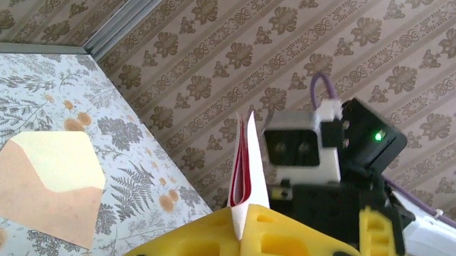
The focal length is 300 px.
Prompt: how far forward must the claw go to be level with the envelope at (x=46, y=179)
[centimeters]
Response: That'd be 27.3 centimeters.

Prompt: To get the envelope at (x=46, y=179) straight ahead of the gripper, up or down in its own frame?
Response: The gripper should go down.

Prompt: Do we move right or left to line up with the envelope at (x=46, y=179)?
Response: From what I can see, left.

